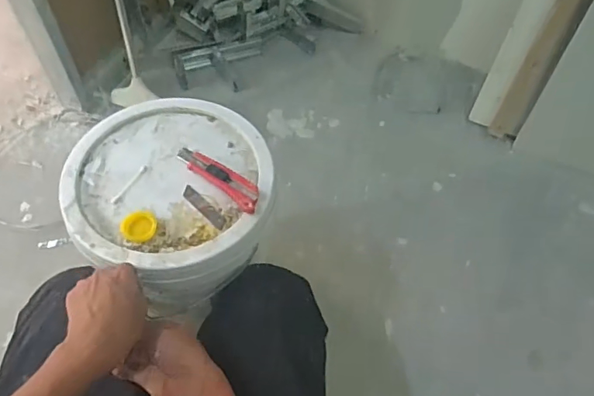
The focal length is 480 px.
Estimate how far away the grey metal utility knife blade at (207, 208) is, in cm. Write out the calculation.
Opposite edges: (184, 190), (225, 226)
True size across the line of sight ≈ 7.4 cm
Size in pixels = √((225 - 184)² + (226 - 190)²) = 55 px
Distance from the camera = focal length · true size / size in pixels = 480 · 7.4 / 55 = 64.6 cm
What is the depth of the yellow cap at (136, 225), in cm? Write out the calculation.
Opposite edges: (119, 227), (158, 227)
True size across the line of sight ≈ 5.1 cm
Size in pixels = 158 - 119 = 39 px
Distance from the camera = focal length · true size / size in pixels = 480 · 5.1 / 39 = 62.8 cm
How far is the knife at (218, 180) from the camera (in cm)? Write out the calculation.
Opposite edges: (179, 149), (255, 209)
True size across the line of sight ≈ 13.4 cm
Size in pixels = √((255 - 179)² + (209 - 149)²) = 97 px
Distance from the camera = focal length · true size / size in pixels = 480 · 13.4 / 97 = 66.3 cm
